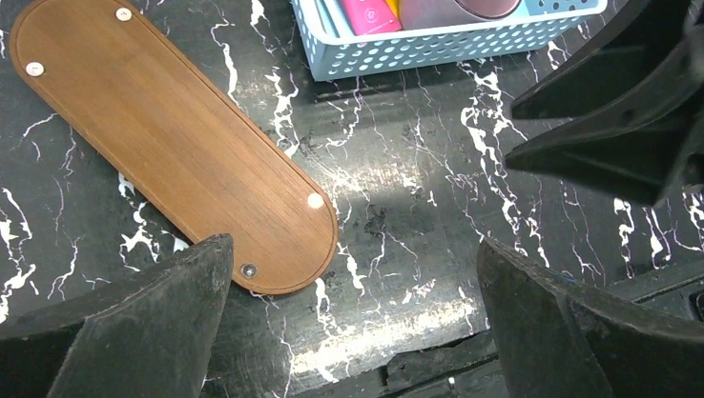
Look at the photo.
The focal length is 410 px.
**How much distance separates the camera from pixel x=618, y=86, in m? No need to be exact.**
0.22 m

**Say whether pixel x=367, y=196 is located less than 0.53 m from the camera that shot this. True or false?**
true

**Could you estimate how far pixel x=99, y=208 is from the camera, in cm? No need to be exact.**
33 cm

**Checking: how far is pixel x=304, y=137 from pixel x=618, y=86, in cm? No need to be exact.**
25 cm

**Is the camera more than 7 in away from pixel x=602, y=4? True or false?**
true

